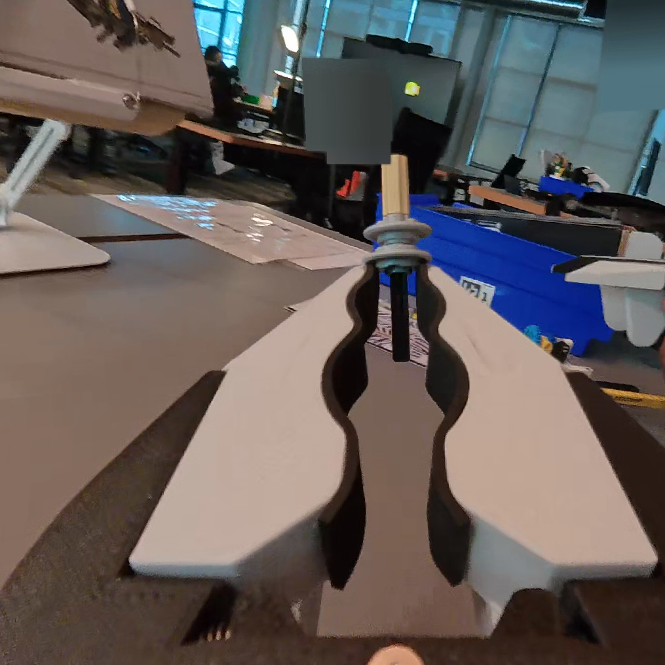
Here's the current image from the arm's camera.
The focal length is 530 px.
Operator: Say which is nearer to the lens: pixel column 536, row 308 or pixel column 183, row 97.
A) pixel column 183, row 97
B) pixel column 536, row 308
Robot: A)
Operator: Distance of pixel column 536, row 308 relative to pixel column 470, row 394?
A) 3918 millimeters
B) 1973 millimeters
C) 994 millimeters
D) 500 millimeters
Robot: D)
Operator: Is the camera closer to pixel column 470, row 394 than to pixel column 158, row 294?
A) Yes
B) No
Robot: A)
